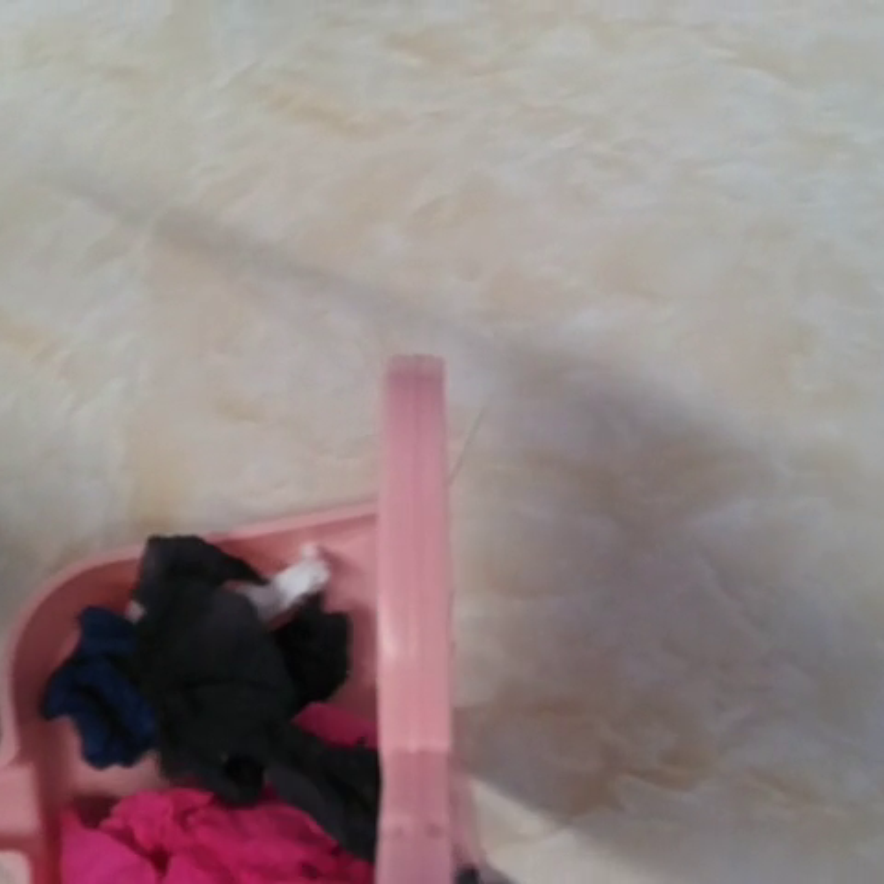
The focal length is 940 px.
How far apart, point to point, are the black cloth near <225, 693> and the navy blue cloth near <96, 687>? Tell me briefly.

Best guess: 4.9 cm.

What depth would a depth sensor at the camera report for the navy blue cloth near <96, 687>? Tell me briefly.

26.6 cm, roughly.

